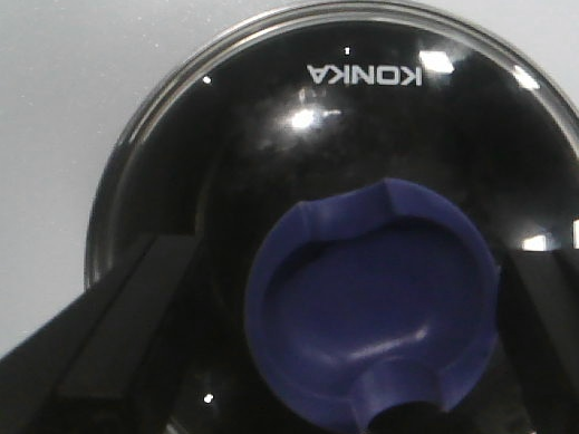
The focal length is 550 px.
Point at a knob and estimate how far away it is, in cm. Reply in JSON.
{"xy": [373, 300], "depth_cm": 13.3}
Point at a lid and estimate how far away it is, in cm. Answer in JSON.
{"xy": [367, 122], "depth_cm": 17.2}
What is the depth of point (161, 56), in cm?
26.3
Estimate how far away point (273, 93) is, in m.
0.174
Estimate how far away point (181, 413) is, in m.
0.176
